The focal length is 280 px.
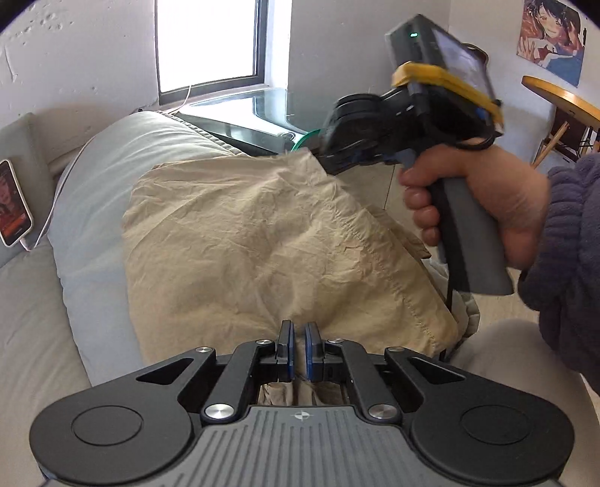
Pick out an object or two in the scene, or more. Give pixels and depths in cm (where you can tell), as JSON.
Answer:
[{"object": "wrinkled tan garment", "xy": [263, 239]}, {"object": "phone", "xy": [13, 203]}, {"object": "pale sofa cushion", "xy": [94, 209], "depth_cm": 27.4}]

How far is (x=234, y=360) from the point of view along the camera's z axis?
86 mm

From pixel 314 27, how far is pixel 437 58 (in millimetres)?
1062

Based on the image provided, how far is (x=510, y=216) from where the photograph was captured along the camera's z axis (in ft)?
0.45

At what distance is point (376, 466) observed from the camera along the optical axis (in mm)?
42

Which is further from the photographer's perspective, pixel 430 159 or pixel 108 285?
pixel 108 285

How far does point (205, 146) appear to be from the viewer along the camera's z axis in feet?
1.11

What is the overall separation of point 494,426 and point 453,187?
5.91 inches

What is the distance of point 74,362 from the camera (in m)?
0.20

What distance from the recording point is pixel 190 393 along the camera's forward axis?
0.228 ft

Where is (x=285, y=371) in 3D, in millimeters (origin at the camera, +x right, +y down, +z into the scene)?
(-7, 40, 97)

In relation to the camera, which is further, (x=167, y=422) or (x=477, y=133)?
(x=477, y=133)

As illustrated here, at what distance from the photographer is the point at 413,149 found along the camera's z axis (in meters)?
0.17

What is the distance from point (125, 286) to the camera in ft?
0.66

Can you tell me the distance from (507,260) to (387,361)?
0.419 feet

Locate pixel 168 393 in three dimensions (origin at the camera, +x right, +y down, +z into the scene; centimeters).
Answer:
(-3.6, 3.5, 6.3)

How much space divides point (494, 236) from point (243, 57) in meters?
1.06
